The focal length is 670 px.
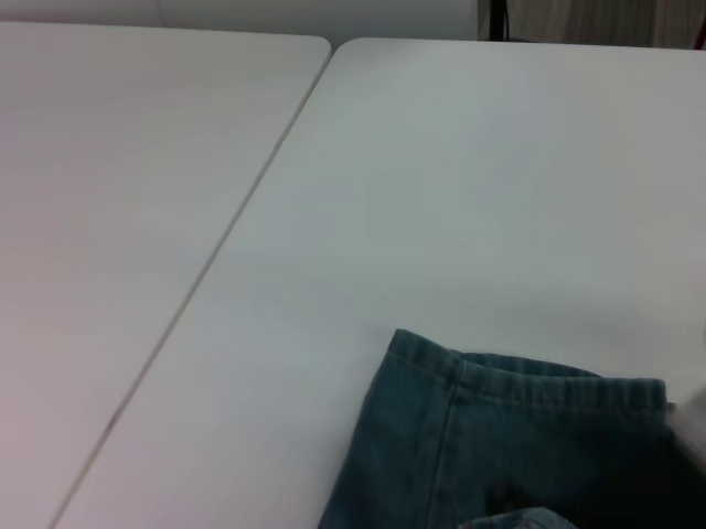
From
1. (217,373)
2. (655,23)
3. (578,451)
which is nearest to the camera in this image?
(578,451)

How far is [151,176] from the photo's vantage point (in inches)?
25.78

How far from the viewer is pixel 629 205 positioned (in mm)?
531

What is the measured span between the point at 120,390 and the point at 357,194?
253mm

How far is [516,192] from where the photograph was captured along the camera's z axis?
1.838 ft

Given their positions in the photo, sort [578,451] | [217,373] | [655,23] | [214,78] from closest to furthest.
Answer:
[578,451] → [217,373] → [214,78] → [655,23]

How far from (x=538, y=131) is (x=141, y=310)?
0.376m

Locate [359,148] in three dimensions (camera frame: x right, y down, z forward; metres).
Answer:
(0.012, -0.111, 0.629)

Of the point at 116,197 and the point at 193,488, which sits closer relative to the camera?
the point at 193,488

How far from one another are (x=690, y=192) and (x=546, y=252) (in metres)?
0.125

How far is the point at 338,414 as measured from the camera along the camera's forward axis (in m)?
0.460

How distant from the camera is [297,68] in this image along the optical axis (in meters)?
0.727

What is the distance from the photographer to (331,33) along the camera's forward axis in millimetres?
788

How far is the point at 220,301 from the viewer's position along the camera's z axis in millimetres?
542

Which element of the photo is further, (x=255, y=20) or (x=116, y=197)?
(x=255, y=20)

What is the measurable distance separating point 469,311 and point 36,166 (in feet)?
1.558

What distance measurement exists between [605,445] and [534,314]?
0.107 meters

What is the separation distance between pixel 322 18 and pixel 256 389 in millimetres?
489

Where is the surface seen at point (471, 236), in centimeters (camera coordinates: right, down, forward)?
(10.1, -2.5, 54.0)

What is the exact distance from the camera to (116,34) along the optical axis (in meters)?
0.838

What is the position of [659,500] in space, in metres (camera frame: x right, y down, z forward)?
(0.177, 0.133, 0.385)

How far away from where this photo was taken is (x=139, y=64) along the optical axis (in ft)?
2.580

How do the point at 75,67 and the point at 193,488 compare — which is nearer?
the point at 193,488
